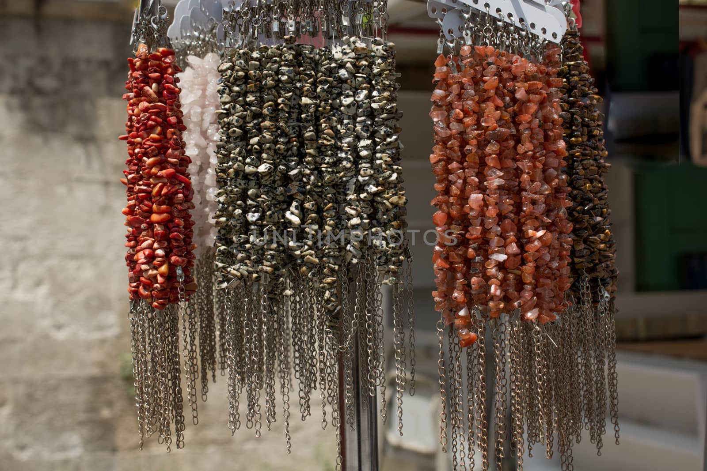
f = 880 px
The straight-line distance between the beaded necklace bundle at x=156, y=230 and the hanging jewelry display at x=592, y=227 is 0.261 m.
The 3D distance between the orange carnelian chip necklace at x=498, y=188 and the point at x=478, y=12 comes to 0.100 m.
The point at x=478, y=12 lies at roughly 0.494 m from the camera.
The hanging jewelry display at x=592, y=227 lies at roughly 0.528 m from the camera.
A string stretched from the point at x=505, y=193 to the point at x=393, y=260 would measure 0.073 m.
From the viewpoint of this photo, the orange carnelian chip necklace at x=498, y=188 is 0.487 m away.
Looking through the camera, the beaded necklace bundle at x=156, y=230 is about 0.525 m away.
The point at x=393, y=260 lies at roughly 0.483 m from the camera.
